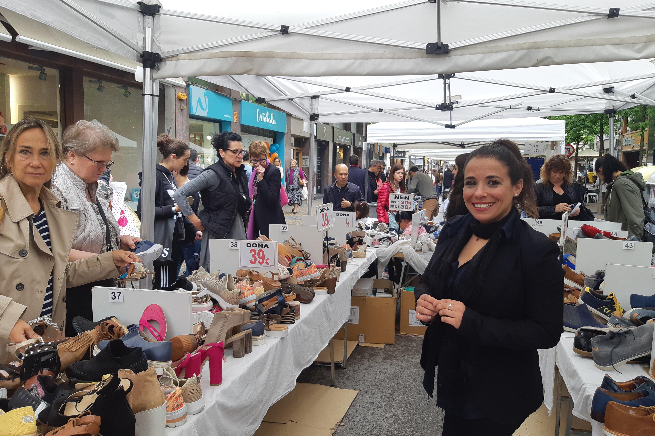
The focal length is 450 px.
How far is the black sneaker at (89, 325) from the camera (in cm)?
184.5
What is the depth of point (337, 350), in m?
4.199
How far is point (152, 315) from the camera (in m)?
1.892
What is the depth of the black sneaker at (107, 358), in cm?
149.5
